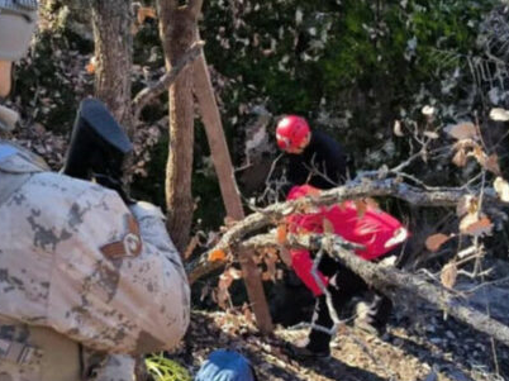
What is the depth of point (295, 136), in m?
5.668
